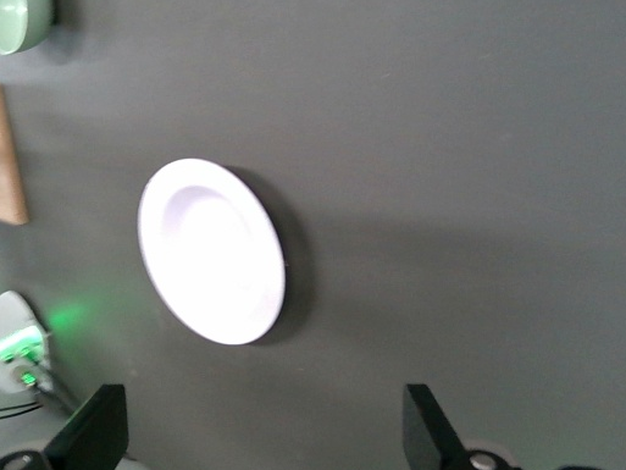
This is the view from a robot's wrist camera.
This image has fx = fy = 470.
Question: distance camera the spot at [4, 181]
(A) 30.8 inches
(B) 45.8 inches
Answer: A

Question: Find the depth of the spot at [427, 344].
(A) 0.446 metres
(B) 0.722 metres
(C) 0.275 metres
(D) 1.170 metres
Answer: A

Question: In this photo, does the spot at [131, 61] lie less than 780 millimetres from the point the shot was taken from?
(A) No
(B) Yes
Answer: B

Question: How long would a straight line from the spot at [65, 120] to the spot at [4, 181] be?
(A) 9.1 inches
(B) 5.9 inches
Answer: A

